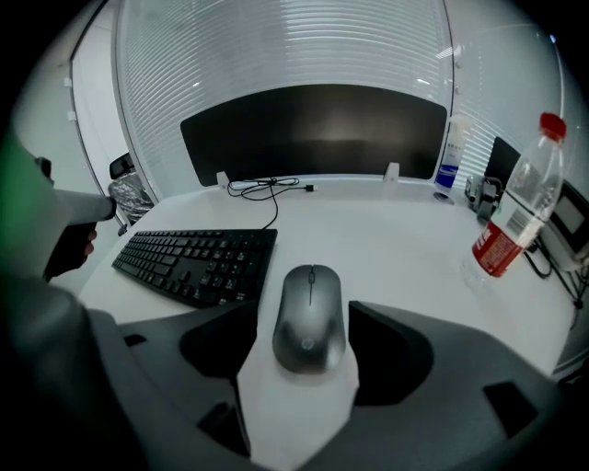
Depth estimate for the point at x=258, y=160, please. Answer: 37.3 cm
What's the length of the vector from the mouse located at x=309, y=299 to the point at x=351, y=257? Answer: 8.8 cm
For this image, is the mouse located at x=309, y=299 less than 5.8 cm away from the camera? Answer: no
Along the viewing direction, how far away is the point at x=375, y=236? Answer: 20.4 cm
Which lies at a shorter distance from the camera: the point at x=408, y=261 or the point at x=301, y=360? Answer: the point at x=301, y=360
Distance of the point at x=408, y=261 relative to the point at x=375, y=236? Answer: 6.2 cm
Find the depth of the point at x=351, y=257. Answer: 18.1 cm
Tell me: the point at x=328, y=268 or the point at x=317, y=164, which is nearer the camera? Answer: the point at x=328, y=268
